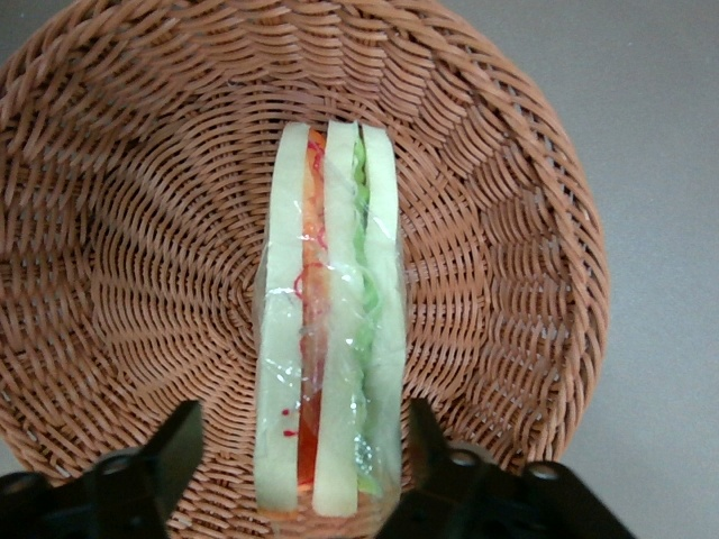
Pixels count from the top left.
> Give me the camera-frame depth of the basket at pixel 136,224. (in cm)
22.5
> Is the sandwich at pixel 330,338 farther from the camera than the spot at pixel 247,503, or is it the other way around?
spot at pixel 247,503
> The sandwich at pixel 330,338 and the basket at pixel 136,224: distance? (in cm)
14.6
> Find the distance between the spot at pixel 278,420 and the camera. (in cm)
13.1
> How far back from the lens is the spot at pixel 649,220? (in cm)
22.7
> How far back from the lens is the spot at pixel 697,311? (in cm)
23.6
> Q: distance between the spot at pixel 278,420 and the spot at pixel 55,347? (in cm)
16.7
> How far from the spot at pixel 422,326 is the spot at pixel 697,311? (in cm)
15.2
